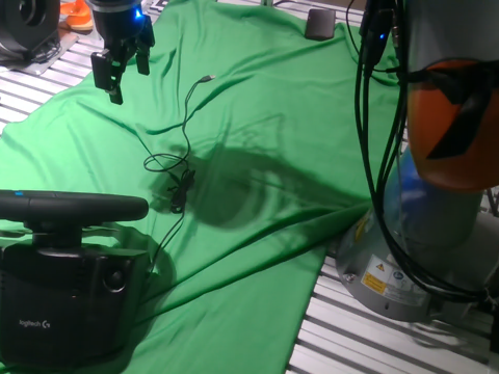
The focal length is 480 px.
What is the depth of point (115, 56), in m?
0.750
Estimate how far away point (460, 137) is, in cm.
48.4
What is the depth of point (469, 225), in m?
0.647
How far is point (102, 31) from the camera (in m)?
0.728
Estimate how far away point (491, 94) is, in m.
0.460
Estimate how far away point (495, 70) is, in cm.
45.4
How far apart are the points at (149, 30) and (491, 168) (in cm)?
55.5
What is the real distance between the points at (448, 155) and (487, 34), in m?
0.121
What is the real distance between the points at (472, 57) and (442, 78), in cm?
3.1
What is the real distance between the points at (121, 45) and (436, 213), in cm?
52.3
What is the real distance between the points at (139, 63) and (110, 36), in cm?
12.8
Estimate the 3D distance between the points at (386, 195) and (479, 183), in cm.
19.7
